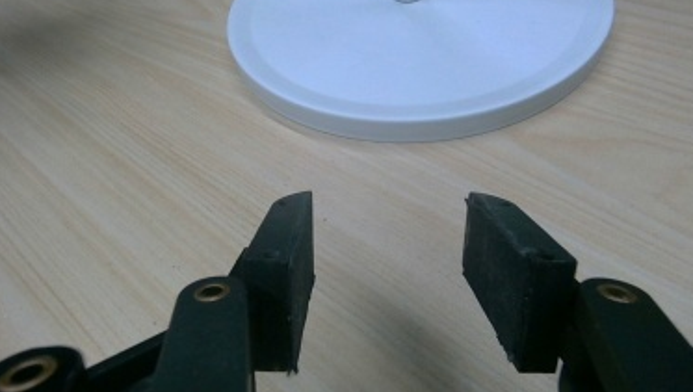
Question: Camera-to-surface at [2, 298] range?
1: 6.2 inches
2: 10.4 inches
Answer: 1

Question: How far into the scene is the surface at [359, 316], counting from the camera?
1: 8.6 inches
2: 5.3 inches
3: 22.6 inches
4: 13.9 inches
Answer: 2

Question: Estimate the camera's range to the surface at [47, 38].
1: 10.7 inches
2: 20.4 inches
Answer: 1

Question: Please determine whether the surface at [545, 78] is closer to the camera than the surface at [274, 326].
1: No
2: Yes
Answer: 1

Question: Which one is closer to the lens, the surface at [112, 58] or the surface at [599, 12], in this image?
1: the surface at [112, 58]
2: the surface at [599, 12]
Answer: 2

